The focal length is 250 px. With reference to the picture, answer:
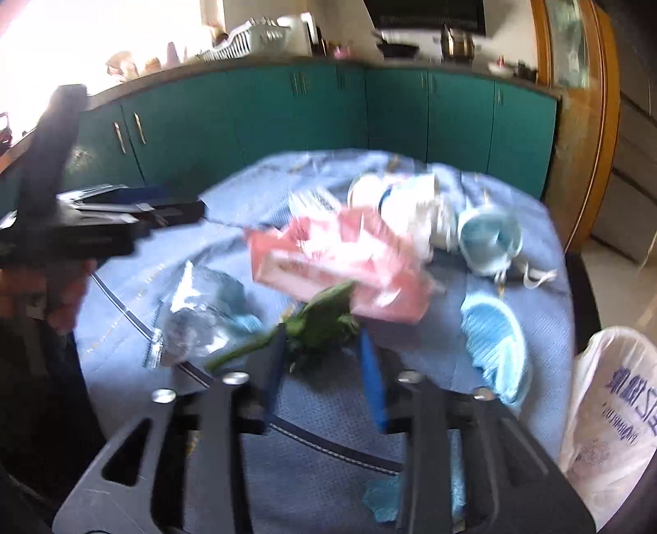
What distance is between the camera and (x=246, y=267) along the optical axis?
0.773ft

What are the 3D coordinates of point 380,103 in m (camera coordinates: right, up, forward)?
(0.376, 1.103, 1.428)

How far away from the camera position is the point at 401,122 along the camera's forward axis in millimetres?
1444

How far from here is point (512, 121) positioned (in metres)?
1.020

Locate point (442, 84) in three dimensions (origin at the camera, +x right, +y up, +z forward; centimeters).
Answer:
(72.1, 111.7, 112.7)

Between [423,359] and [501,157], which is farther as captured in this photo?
[501,157]

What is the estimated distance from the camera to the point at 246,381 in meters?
0.073

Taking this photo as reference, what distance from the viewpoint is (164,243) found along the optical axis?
29.1 cm

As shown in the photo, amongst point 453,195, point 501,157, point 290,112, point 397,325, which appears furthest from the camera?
point 501,157

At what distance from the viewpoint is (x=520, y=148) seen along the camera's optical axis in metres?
1.092

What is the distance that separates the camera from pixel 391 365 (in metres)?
0.087

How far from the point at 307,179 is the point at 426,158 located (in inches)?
57.82

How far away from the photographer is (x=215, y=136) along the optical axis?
0.695m

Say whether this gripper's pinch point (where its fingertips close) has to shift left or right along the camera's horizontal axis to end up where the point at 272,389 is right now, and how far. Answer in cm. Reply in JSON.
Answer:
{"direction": "left", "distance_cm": 1.9}

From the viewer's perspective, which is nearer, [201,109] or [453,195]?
[453,195]

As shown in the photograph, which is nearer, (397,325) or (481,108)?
(397,325)

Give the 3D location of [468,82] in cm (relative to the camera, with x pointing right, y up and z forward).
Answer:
(86.0, 110.4, 102.7)

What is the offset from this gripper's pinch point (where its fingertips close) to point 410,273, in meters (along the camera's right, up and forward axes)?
(0.046, 0.033, 0.004)

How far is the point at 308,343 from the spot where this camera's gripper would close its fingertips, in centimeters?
1.8

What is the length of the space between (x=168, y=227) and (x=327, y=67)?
135.3 centimetres

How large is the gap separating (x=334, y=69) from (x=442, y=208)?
1.351m

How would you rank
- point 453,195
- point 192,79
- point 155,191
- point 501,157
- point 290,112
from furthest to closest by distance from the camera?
point 501,157, point 290,112, point 192,79, point 453,195, point 155,191

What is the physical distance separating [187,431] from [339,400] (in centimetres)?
9.3

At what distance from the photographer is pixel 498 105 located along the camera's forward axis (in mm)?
1011

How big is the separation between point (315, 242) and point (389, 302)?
8.3cm

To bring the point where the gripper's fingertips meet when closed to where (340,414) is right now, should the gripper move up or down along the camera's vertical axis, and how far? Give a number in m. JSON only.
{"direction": "down", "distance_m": 0.047}

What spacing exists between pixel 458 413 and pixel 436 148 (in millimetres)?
1751
